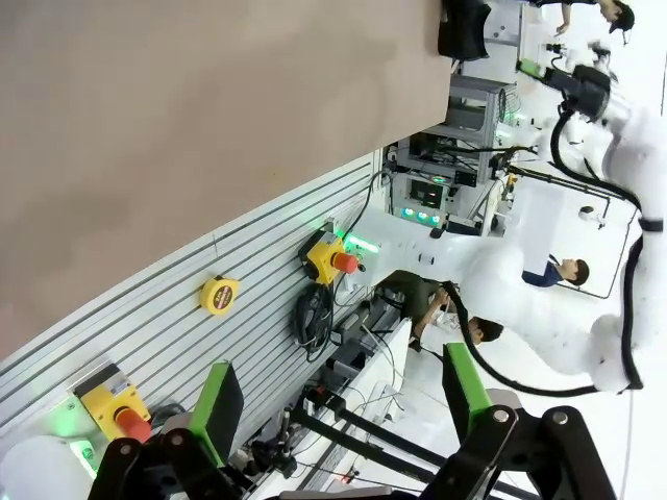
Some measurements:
camera proximity the spot at (x=139, y=22) vs the spot at (x=573, y=230) = spot at (x=139, y=22)
closer to camera (the spot at (x=415, y=433) vs the spot at (x=345, y=310)) = spot at (x=345, y=310)
sensor-to-spot at (x=380, y=403) distance (cm) = 118
est. distance the spot at (x=139, y=22) to the spot at (x=573, y=230) (cm) = 387
the spot at (x=127, y=303) depth from viewpoint (cm) = 44
the spot at (x=106, y=363) observed depth (cm) = 43
